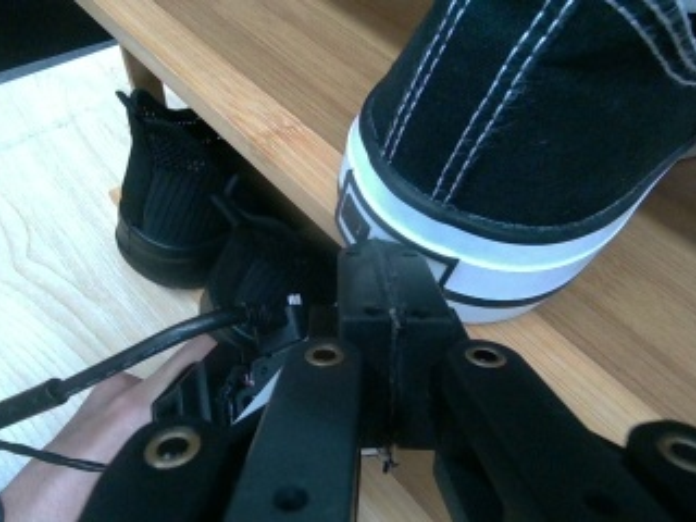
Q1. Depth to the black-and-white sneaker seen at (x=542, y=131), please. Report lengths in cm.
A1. 9.3 centimetres

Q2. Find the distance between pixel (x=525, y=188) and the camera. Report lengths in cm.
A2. 10.0 centimetres

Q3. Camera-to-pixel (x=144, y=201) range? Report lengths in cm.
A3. 26.9 centimetres

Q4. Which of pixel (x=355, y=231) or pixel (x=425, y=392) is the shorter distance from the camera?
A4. pixel (x=425, y=392)

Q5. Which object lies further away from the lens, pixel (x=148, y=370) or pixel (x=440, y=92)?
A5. pixel (x=148, y=370)

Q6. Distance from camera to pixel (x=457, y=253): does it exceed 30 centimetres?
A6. no

